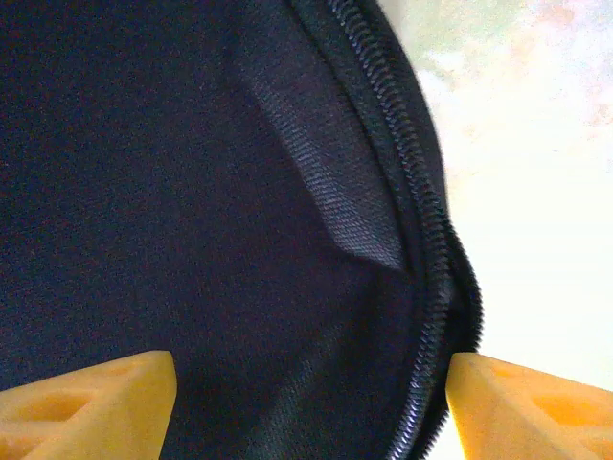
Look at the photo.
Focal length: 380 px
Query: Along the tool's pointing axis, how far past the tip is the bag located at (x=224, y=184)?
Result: Around 60 mm to go.
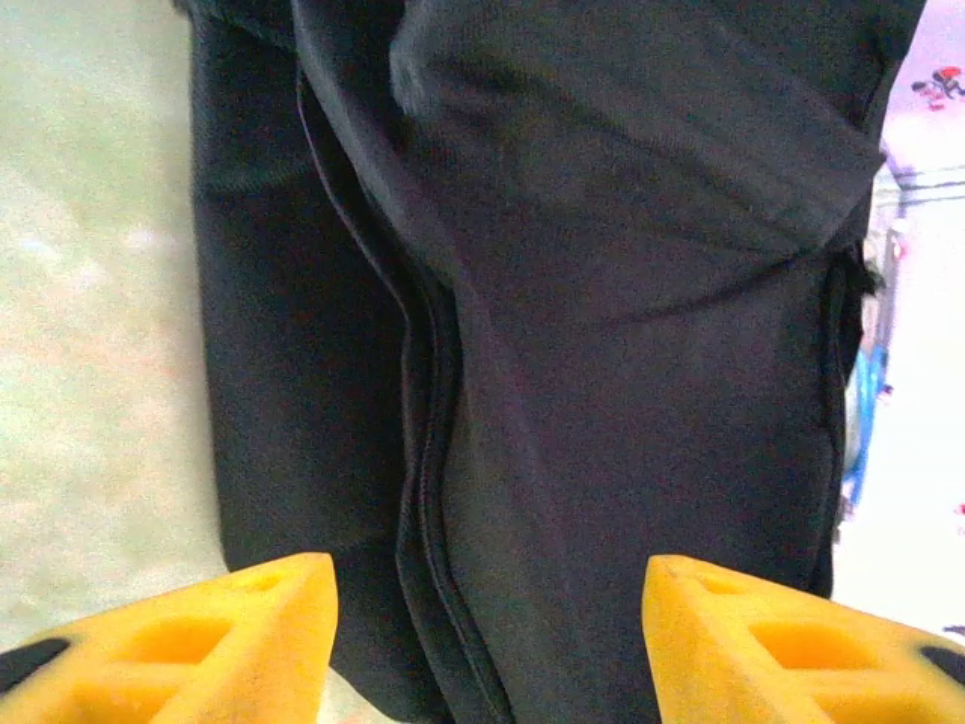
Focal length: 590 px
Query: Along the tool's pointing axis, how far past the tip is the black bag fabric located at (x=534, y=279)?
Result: Around 106 mm to go.
